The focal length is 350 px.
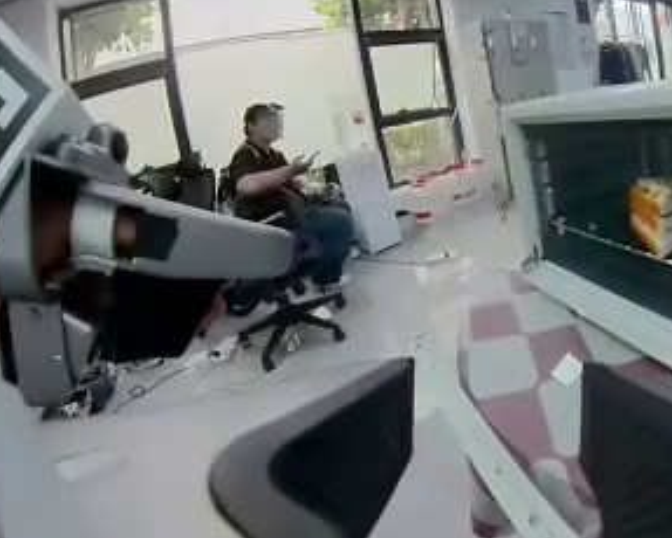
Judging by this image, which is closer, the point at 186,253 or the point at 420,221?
the point at 186,253

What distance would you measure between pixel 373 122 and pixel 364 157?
2.270 ft

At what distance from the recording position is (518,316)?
425mm

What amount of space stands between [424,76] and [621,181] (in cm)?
334.5

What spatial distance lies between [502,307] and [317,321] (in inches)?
63.74

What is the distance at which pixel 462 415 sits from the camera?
0.342 m

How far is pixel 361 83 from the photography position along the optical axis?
3.088 meters

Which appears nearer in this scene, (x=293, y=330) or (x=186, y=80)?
(x=293, y=330)

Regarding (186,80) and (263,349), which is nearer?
(263,349)

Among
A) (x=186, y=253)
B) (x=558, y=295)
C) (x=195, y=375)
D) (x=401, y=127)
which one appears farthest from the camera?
(x=401, y=127)

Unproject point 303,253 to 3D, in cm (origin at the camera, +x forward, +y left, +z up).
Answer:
(199.6, 17.4, 7.9)

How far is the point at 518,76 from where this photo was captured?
2.592m

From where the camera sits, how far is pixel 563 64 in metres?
2.866

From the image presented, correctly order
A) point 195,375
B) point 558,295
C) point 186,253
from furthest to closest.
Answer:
point 195,375 > point 558,295 > point 186,253

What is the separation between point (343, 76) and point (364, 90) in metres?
0.236

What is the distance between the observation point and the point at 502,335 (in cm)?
40.8

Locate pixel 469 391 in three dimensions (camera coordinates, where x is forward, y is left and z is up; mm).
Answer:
(358, -130, -135)

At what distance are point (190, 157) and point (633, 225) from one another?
9.947ft

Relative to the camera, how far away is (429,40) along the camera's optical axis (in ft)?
10.104

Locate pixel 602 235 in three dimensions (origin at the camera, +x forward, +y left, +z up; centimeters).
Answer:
(33.9, -31.3, 2.9)

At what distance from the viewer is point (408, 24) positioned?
300.0 centimetres

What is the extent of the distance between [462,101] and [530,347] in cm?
338.0

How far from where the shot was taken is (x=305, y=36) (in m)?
2.902
